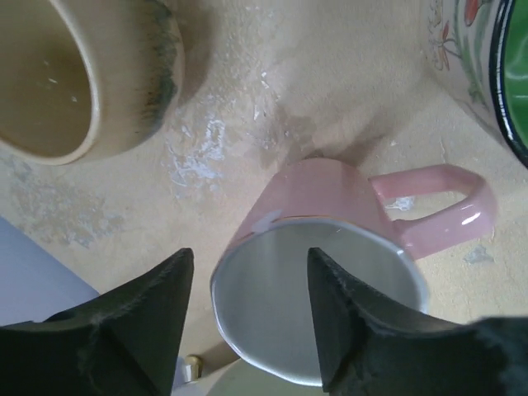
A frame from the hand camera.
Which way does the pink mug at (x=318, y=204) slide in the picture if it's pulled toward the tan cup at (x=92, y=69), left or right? Left.
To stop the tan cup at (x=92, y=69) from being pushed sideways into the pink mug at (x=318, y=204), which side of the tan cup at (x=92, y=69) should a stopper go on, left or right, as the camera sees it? Right.
